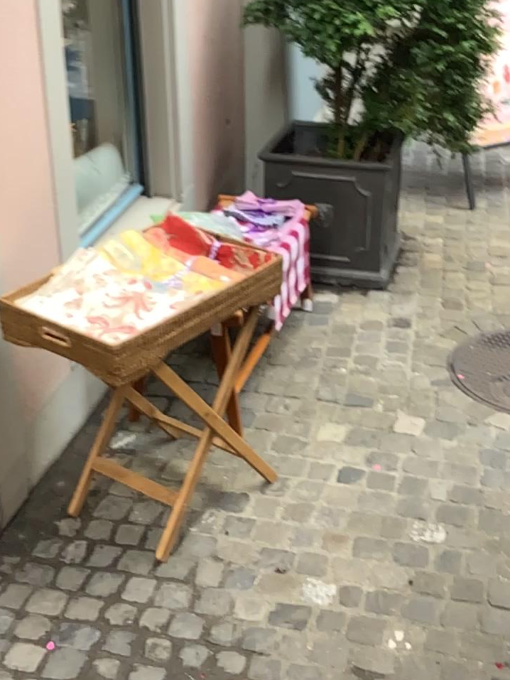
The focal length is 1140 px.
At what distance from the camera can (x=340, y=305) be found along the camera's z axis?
4.65m

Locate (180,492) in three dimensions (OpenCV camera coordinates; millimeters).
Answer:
(-208, 426, 3225)

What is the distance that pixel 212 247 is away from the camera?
11.7ft

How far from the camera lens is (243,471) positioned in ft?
11.6

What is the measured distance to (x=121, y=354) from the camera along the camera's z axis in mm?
2830

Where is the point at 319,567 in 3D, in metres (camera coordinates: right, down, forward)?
(0.18, 0.63, 3.20)

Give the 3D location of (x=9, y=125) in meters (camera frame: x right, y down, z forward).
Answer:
(-0.63, -0.55, 2.92)

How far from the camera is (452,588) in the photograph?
122 inches

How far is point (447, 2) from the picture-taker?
432 centimetres

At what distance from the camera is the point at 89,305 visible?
9.88 feet

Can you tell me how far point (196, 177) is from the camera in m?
4.56

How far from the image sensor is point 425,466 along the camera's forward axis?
3627 mm
